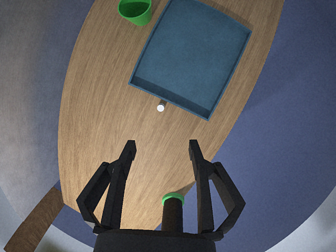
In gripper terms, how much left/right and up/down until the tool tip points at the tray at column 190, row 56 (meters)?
Right by 0.065 m and up by 0.096 m.

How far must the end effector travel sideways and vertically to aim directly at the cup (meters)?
Left by 0.083 m and up by 0.237 m.

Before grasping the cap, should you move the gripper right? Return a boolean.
False

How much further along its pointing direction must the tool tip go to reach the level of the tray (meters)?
0.251 m.

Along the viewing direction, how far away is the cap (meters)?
0.363 m.

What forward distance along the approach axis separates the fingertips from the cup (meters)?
0.275 m.

